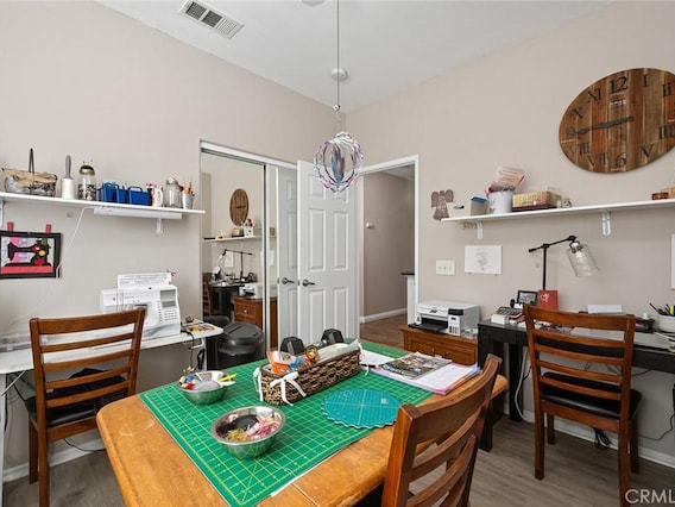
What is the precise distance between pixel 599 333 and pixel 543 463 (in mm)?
805

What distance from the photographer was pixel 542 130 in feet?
8.14

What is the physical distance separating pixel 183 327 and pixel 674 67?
3.39m

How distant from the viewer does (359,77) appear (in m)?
3.06

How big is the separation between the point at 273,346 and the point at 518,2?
361 centimetres

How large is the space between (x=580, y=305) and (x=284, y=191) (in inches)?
104

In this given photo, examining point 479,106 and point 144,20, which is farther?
point 479,106

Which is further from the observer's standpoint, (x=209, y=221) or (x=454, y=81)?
(x=209, y=221)

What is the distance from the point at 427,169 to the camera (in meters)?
3.12

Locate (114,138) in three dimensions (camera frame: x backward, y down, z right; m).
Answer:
(-2.22, -0.76, -1.48)

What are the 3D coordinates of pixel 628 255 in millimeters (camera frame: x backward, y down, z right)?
(-2170, 11, 1829)

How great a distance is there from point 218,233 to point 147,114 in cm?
290

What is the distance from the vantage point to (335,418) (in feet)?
3.25

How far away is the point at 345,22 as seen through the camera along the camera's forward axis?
2.32m

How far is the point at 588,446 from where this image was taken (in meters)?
2.22

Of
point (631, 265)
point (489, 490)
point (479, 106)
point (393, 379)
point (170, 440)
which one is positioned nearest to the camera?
point (170, 440)

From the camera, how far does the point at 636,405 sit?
1777mm

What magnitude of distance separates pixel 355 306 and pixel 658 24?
3.06 metres

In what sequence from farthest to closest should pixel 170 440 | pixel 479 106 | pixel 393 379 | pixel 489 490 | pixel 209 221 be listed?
pixel 209 221
pixel 479 106
pixel 489 490
pixel 393 379
pixel 170 440

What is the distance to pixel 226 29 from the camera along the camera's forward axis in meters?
2.39

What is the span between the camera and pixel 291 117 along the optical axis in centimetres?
330

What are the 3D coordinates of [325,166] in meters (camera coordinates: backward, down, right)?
(-1.77, -0.46, -0.07)
